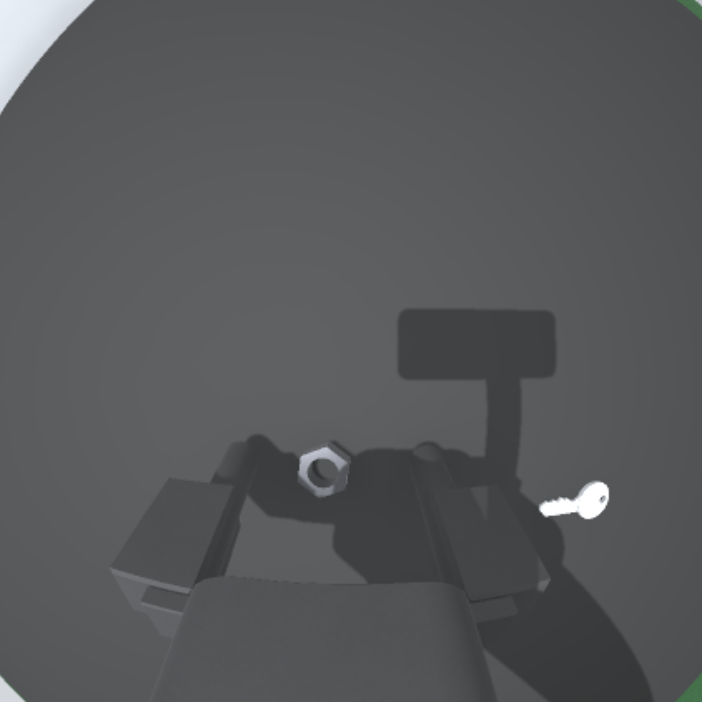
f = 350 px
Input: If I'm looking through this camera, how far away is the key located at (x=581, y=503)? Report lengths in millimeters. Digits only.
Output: 133
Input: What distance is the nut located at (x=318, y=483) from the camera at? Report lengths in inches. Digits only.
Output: 5.4
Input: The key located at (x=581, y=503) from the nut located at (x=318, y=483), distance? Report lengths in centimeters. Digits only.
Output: 12.5
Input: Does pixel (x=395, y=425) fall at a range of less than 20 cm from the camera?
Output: Yes.
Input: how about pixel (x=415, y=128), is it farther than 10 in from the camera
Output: No.
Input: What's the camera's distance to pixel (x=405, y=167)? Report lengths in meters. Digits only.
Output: 0.147
